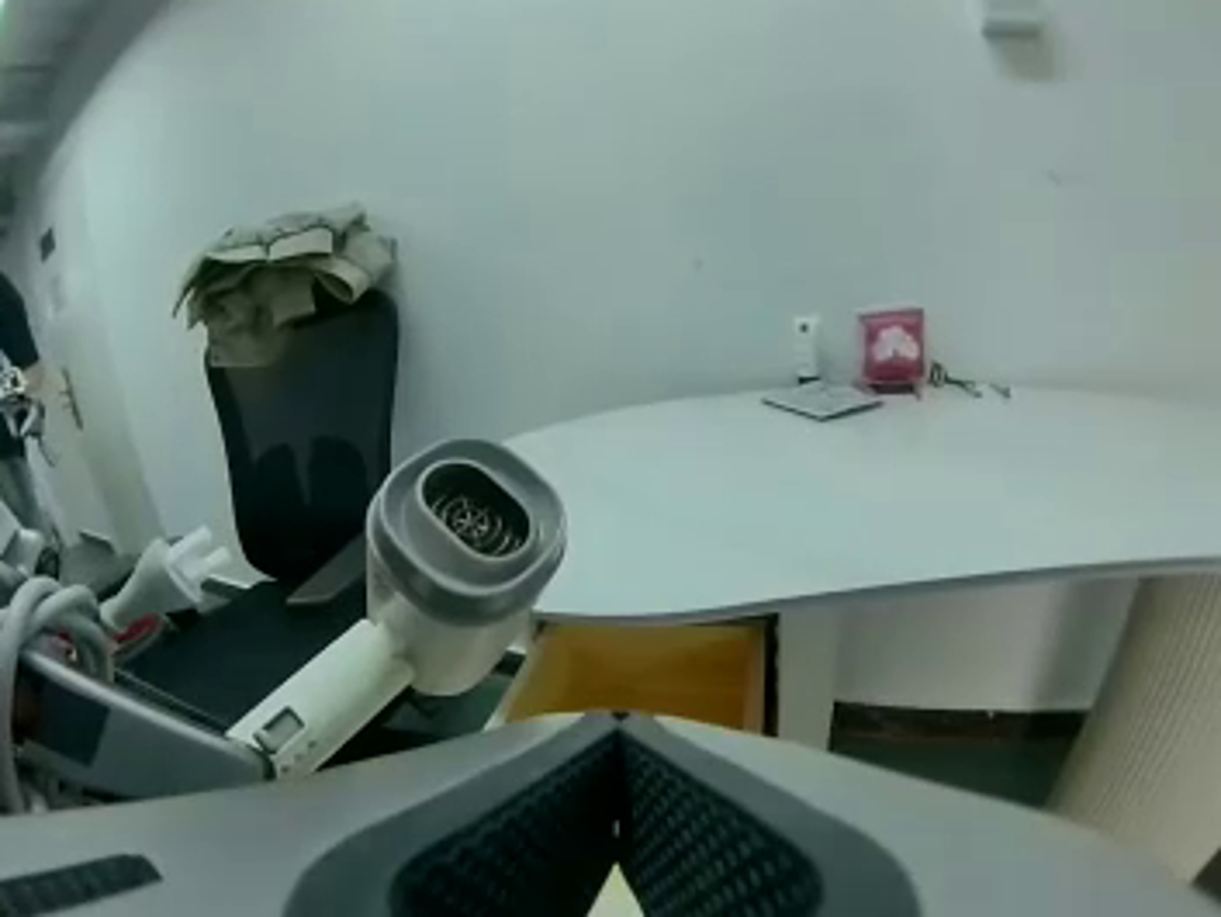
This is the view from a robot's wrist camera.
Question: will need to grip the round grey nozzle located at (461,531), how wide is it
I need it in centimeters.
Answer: From the image, the width of the round grey nozzle located at (461,531) is estimated at 6.5 centimetres.

